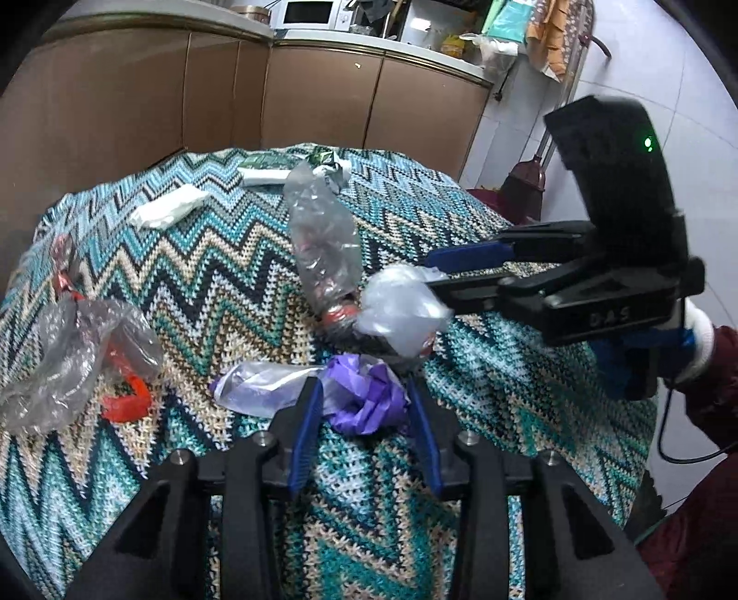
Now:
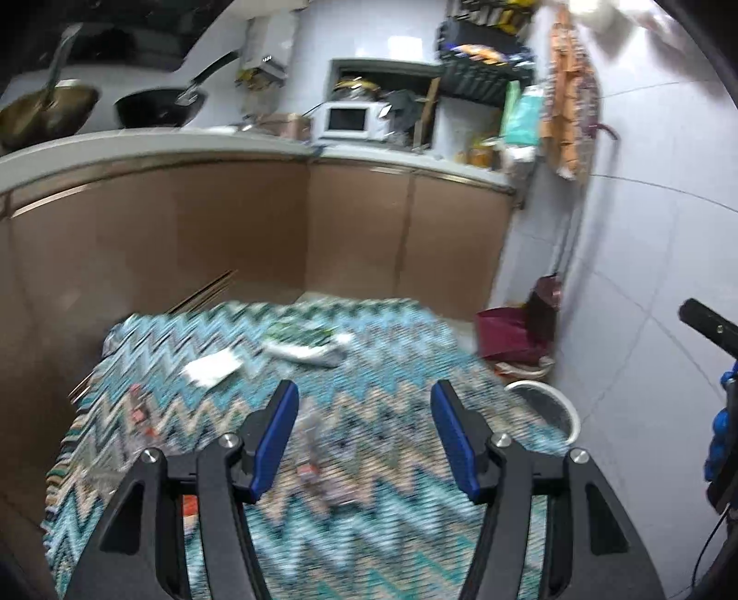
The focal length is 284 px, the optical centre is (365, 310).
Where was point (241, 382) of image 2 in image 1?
[213, 215]
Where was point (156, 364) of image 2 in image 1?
[95, 225]
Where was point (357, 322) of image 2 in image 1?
[349, 161]
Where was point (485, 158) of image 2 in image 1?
[456, 54]
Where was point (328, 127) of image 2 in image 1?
[287, 20]
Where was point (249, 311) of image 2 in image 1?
[213, 157]
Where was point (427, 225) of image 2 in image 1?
[395, 107]
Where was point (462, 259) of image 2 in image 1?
[431, 143]
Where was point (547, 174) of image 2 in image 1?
[527, 73]
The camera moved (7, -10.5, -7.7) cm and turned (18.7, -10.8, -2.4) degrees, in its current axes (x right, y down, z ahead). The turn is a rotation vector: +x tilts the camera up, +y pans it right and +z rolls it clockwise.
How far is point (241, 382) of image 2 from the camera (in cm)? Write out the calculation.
Same point in image 1: (213, 215)
Lens distortion: too large to triangulate
Depth ≈ 33.6 cm
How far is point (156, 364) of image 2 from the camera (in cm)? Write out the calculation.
Same point in image 1: (95, 225)
Lens distortion: too large to triangulate
Depth ≈ 32.3 cm
